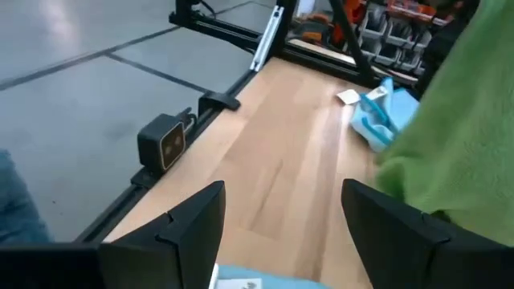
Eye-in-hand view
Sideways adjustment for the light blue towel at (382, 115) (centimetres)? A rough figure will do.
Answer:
21 cm right.
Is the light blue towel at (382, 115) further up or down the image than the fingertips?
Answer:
Up.
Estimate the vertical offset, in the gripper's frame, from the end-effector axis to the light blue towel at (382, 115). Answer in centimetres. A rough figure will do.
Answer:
5 cm down.
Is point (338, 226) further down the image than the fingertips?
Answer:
Yes.
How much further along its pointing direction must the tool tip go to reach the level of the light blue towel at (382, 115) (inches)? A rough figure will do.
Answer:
14 in.
